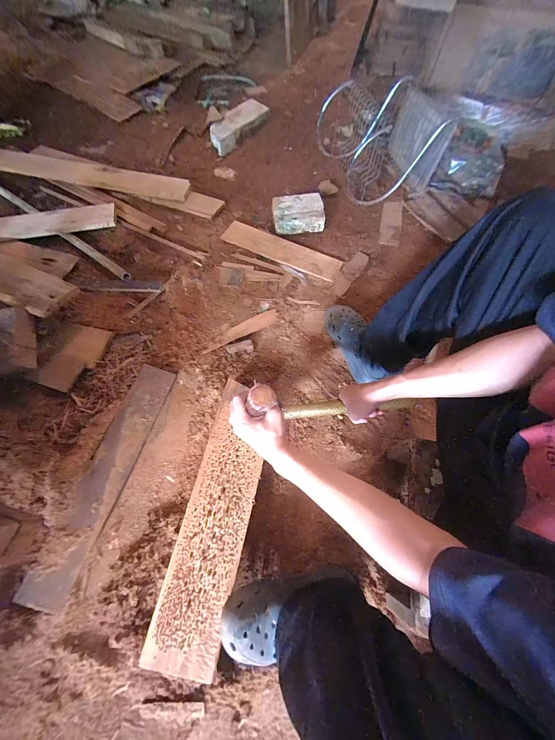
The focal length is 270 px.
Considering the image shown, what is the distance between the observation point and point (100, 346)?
28.23 inches

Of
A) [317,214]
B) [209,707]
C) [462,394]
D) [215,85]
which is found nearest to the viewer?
[462,394]

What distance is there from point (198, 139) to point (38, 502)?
4.585ft

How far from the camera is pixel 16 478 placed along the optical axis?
21.79 inches

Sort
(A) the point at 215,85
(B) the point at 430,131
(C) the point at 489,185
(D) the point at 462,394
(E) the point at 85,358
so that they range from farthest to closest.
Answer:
1. (A) the point at 215,85
2. (C) the point at 489,185
3. (B) the point at 430,131
4. (E) the point at 85,358
5. (D) the point at 462,394

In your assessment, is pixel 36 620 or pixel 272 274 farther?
pixel 272 274

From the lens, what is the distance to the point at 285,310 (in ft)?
2.626

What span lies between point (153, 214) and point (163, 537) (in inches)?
39.04

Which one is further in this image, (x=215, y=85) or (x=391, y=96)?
(x=215, y=85)

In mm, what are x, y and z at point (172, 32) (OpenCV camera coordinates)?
(-665, -2128, 1682)

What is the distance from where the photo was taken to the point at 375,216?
1007 millimetres

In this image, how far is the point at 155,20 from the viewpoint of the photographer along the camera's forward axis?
1732mm

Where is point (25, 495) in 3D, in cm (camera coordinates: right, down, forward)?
(-52.0, 25.8, 54.9)

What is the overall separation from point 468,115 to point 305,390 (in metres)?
1.546

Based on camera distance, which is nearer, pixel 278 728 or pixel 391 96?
pixel 278 728

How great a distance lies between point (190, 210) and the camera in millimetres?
946

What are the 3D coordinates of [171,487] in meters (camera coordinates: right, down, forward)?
(-0.233, 0.259, 0.585)

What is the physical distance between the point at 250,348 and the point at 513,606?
636 mm

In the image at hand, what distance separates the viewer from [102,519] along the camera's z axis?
0.533 meters

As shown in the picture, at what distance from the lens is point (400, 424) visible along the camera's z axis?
2.279 feet

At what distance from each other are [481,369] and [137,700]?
0.764m

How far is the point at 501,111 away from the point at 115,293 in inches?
73.13

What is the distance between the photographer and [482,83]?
1172mm
